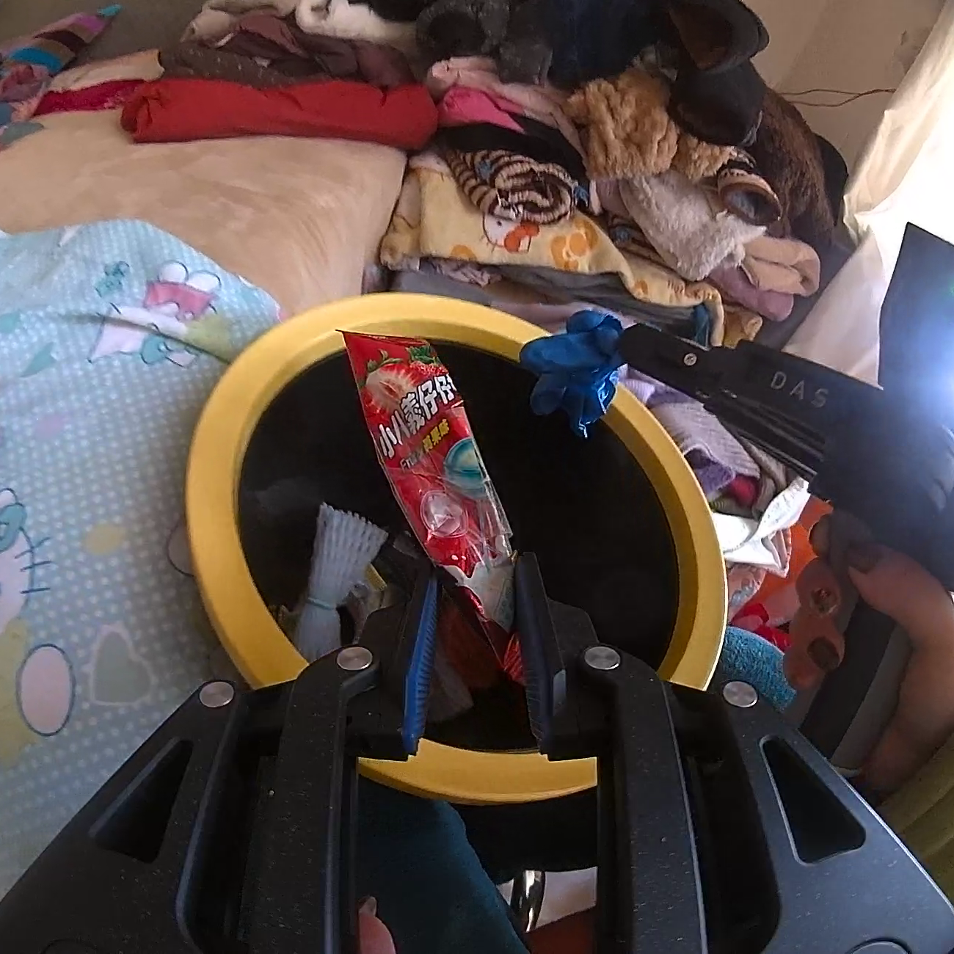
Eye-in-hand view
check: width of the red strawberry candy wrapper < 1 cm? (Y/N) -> N
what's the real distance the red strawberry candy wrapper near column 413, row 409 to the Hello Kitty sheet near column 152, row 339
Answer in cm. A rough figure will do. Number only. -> 19
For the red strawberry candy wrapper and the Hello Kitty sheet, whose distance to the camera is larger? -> Hello Kitty sheet
